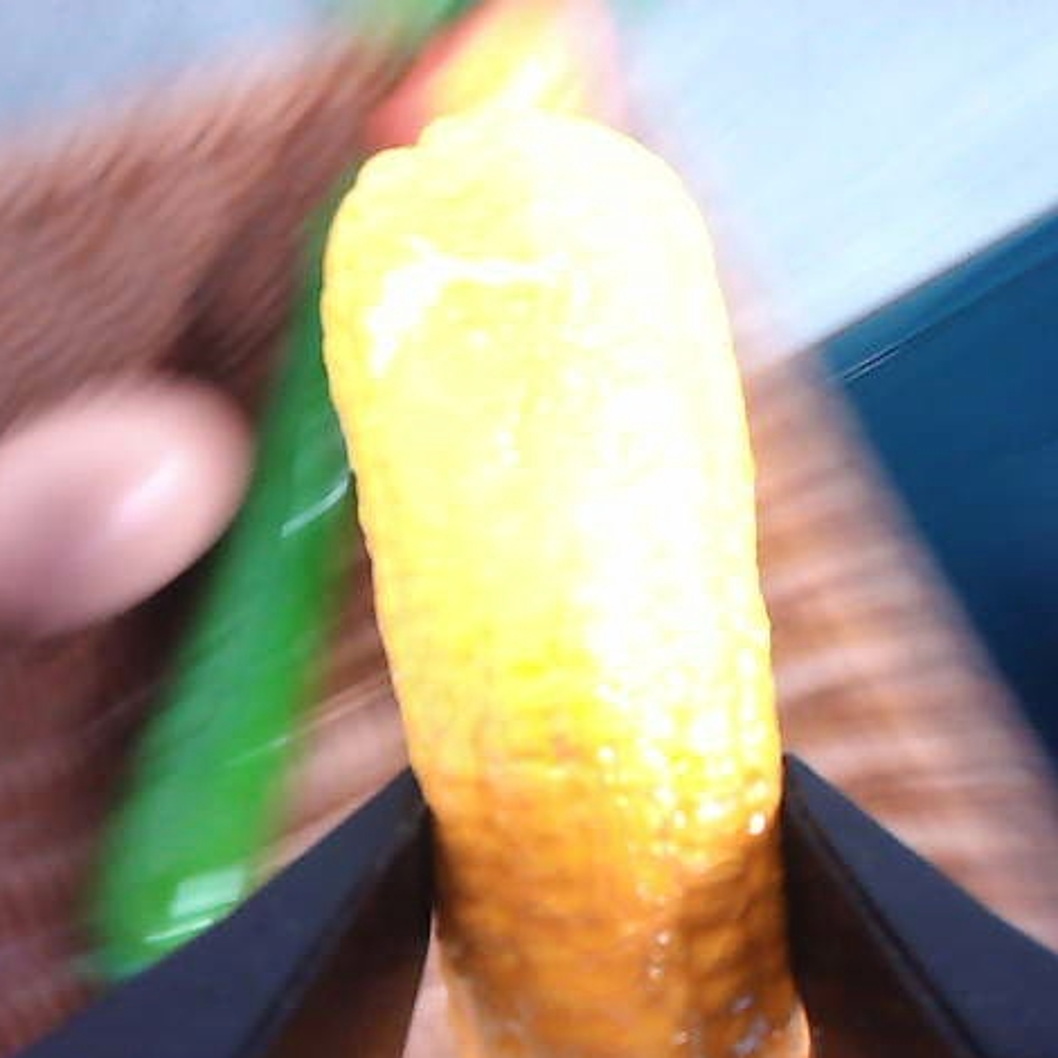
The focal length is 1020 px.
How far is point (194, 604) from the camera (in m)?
0.229
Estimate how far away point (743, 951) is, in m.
0.095
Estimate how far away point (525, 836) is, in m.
0.092
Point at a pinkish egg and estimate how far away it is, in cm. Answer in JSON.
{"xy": [104, 494], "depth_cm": 21.7}
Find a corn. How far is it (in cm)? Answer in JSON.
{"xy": [534, 370], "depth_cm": 9.3}
